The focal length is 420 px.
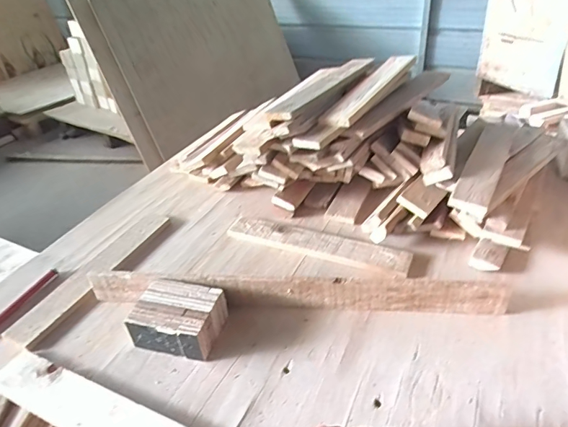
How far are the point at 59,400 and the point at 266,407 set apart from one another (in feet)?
0.91

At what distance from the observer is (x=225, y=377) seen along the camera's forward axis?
0.58 metres

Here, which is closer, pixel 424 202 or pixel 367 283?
pixel 367 283

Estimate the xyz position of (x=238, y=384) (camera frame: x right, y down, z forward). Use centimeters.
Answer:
(-6.2, 23.4, 57.4)

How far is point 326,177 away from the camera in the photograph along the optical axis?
0.91m

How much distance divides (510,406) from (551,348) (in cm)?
11.9

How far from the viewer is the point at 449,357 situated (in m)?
0.58

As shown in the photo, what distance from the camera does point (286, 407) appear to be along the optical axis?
0.54 metres

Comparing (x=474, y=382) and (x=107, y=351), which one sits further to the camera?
(x=107, y=351)

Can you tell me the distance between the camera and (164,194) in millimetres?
1039

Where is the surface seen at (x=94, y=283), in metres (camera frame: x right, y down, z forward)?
(-0.323, 0.118, 0.714)

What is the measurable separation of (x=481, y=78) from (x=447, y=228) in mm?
1633

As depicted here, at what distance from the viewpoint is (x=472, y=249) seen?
0.75m

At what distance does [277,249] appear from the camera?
2.624ft

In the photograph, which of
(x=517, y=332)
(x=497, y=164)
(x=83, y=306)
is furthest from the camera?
(x=497, y=164)

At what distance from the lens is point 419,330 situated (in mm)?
618

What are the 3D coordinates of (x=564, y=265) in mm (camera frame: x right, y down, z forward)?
(474, 88, 710)

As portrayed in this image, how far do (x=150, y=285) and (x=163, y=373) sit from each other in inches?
5.51

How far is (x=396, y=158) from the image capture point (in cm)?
82.1

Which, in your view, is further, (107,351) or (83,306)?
(83,306)

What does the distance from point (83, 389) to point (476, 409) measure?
51.4 cm

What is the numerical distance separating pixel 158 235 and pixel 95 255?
0.12 meters

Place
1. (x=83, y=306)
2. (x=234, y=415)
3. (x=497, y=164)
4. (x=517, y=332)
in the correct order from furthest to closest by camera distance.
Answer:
(x=497, y=164)
(x=83, y=306)
(x=517, y=332)
(x=234, y=415)
